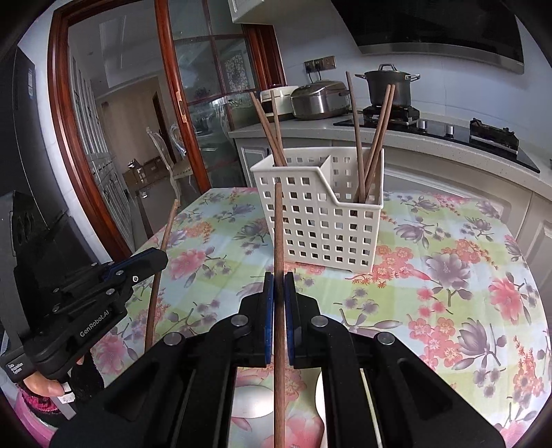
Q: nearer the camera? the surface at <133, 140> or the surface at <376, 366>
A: the surface at <376, 366>
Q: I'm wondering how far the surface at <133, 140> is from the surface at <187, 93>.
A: 4.616 m
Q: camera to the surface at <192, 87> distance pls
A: 1.118 m
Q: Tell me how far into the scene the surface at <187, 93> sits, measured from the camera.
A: 1.114 m
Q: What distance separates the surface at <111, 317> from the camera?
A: 0.091 m
